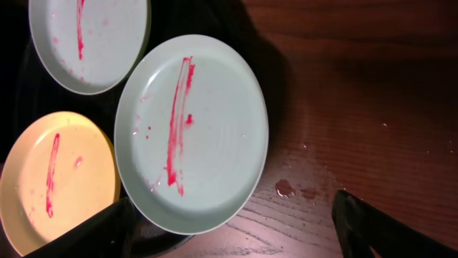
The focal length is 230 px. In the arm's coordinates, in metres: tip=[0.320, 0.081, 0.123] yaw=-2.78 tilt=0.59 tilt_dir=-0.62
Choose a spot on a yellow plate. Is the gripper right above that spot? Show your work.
Yellow plate: at (61, 183)
Spot straight below the gripper: (277, 171)
Error right in the image ≈ -0.274 m
Error up in the image ≈ -0.027 m
Image right, in the arm's axes = (cos(yaw), sin(yaw)) = (cos(-2.78), sin(-2.78)) = (-0.935, -0.354)
Image up, in the arm's axes = (-sin(yaw), cos(yaw)) = (0.354, -0.935)
Move = error right × image right + error up × image up = -0.274 × (-0.935, -0.354) + (-0.027) × (0.354, -0.935) = (0.247, 0.122) m
New position = tip + move = (0.320, 0.081) + (0.247, 0.122) = (0.567, 0.203) m
Length of the move = √(0.247² + 0.122²) = 0.275 m
Lined up (within 0.02 m)? 0.275 ≥ 0.02, so no
